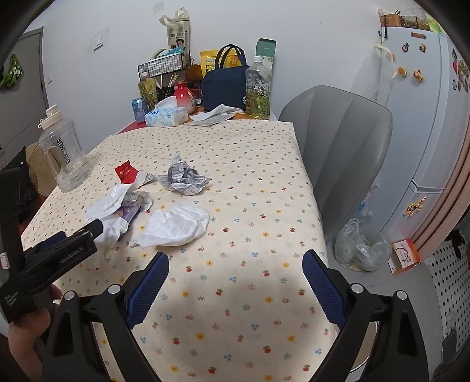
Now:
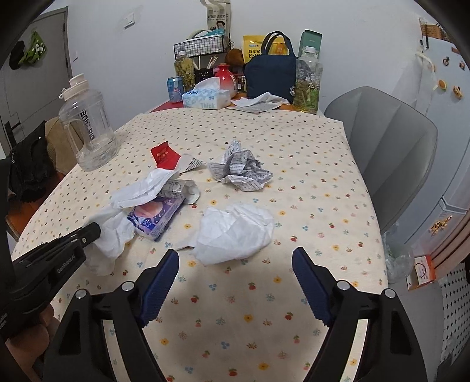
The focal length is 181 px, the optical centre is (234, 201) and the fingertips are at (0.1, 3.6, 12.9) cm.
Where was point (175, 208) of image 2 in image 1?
[132, 214]
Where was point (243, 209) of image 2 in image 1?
[182, 209]
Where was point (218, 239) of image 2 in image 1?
[157, 231]
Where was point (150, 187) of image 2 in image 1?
[115, 199]
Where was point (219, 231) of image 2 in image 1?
[159, 226]
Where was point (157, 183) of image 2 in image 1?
[120, 196]
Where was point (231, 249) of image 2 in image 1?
[167, 238]
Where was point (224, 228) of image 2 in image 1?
[162, 223]
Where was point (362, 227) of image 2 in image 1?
[296, 215]
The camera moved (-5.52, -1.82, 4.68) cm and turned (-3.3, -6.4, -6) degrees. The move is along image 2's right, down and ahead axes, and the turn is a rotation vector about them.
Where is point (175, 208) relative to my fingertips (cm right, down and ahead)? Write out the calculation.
Same point in image 1: (132, 214)
Lens distortion: too large to triangulate
Depth by eye: about 21.2 cm
Right of the camera: about -7.3 cm
Down from the camera: about 0.9 cm
From the fingertips = (right, down, depth) - fingertips = (-7.3, 0.9, 21.2) - (0.1, 3.6, 12.9) = (-7.4, -2.7, 8.3) cm
Between the fingers? no
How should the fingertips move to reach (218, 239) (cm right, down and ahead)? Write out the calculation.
Same point in image 1: (157, 231)
Lens distortion: too large to triangulate
Depth by eye: about 15.5 cm
Right of the camera = (x - centre x) * depth / focal length = (218 - 234) * 15.5 / 181 = -1.4 cm
Down from the camera = (y - centre y) * depth / focal length = (239 - 201) * 15.5 / 181 = 3.3 cm
From the fingertips = (right, down, depth) - fingertips = (-1.4, 3.3, 15.5) - (0.1, 3.6, 12.9) = (-1.5, -0.3, 2.6) cm
Between the fingers? no
